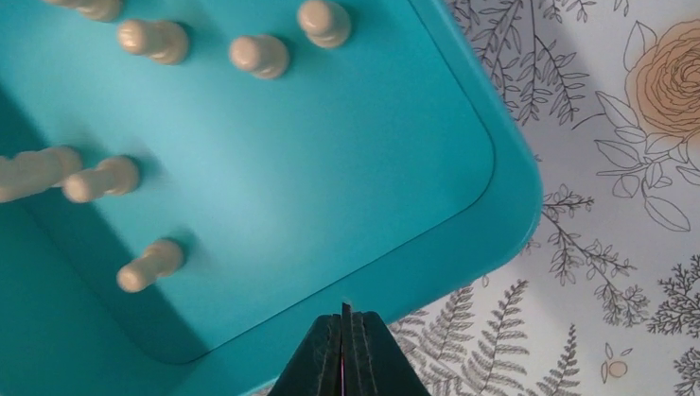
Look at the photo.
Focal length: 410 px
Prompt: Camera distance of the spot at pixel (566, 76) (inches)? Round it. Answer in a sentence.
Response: Seen from the camera, the spot at pixel (566, 76) lies at a depth of 6 in.

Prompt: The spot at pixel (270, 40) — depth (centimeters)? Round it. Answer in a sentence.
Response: The distance from the camera to the spot at pixel (270, 40) is 14 cm.

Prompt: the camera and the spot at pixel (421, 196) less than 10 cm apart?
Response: no

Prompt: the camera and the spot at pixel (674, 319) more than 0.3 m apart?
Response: no

